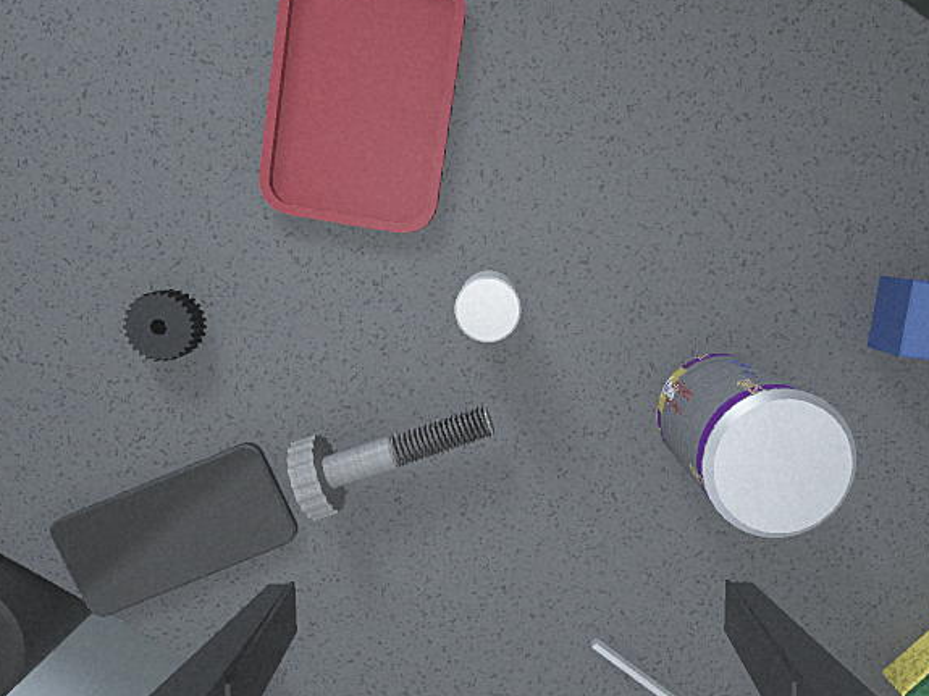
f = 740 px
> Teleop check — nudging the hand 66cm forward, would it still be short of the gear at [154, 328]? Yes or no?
no
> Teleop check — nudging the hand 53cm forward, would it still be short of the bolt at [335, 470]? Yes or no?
no
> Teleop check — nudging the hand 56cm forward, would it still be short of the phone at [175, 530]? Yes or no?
no
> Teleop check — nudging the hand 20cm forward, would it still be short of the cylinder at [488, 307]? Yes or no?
yes
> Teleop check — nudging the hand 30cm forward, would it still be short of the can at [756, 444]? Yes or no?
no
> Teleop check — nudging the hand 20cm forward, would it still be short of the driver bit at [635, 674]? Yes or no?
yes
